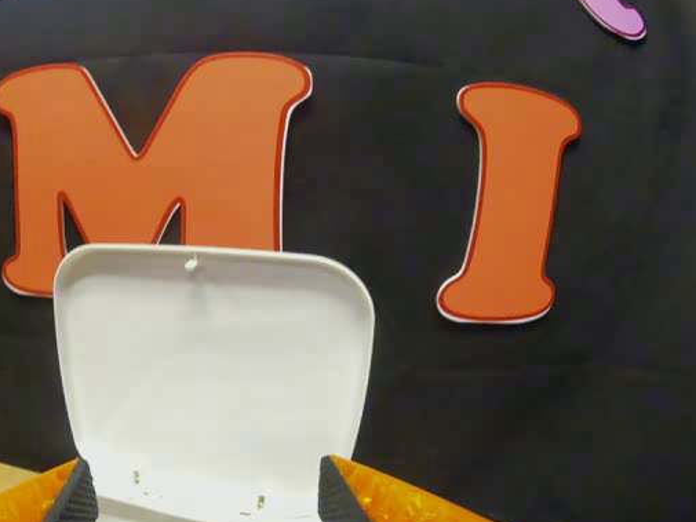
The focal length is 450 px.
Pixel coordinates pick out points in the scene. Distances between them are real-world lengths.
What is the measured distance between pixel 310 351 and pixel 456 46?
1.280 feet

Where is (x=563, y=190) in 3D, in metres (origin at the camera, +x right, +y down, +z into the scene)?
(0.252, -0.088, 0.454)

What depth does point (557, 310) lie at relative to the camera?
491 mm

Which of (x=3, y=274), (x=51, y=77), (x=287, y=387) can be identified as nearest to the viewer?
(x=287, y=387)

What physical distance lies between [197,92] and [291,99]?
0.09 metres

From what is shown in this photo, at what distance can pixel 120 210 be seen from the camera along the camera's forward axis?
15.71 inches

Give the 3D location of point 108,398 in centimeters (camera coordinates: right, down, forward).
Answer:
(-13.7, 9.5, 22.1)

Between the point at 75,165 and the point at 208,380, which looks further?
the point at 75,165

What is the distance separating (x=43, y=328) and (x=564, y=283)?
0.63 metres

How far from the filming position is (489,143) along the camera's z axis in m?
0.43

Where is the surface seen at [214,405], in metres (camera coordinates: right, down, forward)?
(-0.069, 0.090, 0.221)

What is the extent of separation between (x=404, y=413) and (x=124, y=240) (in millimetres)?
395

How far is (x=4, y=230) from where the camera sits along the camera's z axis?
0.39 m

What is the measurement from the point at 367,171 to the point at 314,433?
29.3 centimetres

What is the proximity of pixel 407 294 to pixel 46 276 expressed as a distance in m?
0.40

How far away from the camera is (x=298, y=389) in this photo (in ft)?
0.71

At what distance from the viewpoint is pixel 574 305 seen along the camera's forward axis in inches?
19.34

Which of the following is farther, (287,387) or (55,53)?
(55,53)

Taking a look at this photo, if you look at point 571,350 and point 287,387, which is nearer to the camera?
point 287,387

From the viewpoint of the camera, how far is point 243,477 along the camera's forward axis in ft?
0.74

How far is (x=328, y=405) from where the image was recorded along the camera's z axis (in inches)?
8.45

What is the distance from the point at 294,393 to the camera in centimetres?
21.6

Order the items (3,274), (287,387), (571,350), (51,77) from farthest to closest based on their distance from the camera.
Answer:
(571,350), (3,274), (51,77), (287,387)
